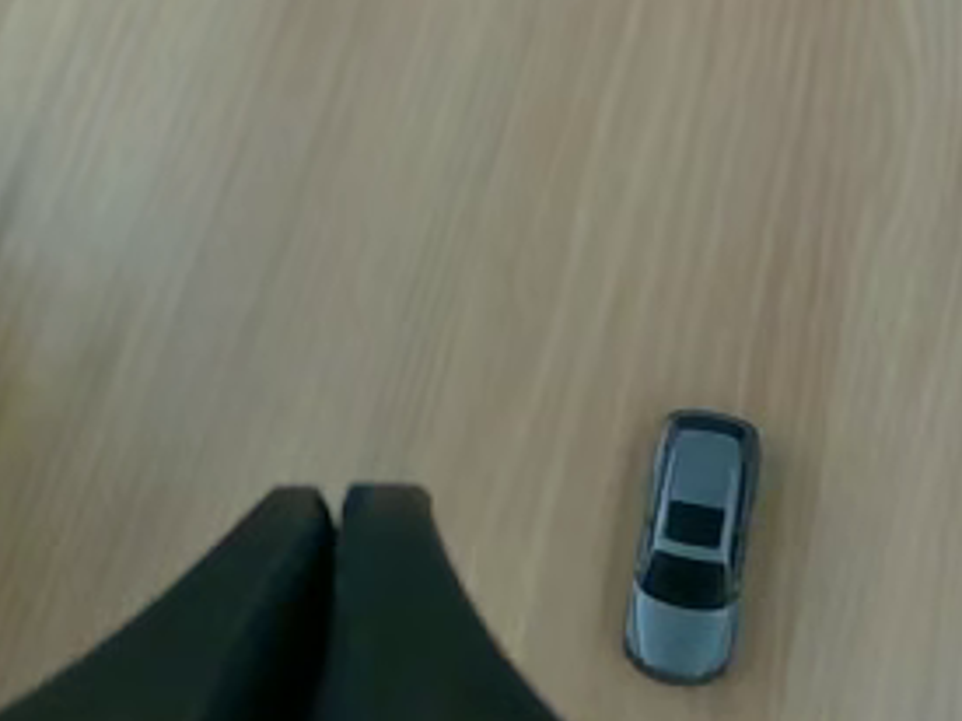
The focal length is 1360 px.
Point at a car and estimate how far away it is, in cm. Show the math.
Location: (683, 607)
Edge pixels: (673, 682), (710, 415)
Apparent size = sqrt((710 - 673)^2 + (682 - 415)^2) = 270 px
True size: about 6.5 cm
Depth = focal length * true size / apparent size = 1360 * 6.5 / 270 = 32.7 cm
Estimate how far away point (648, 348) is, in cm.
37.2
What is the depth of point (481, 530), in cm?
35.6
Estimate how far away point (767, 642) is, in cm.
34.2
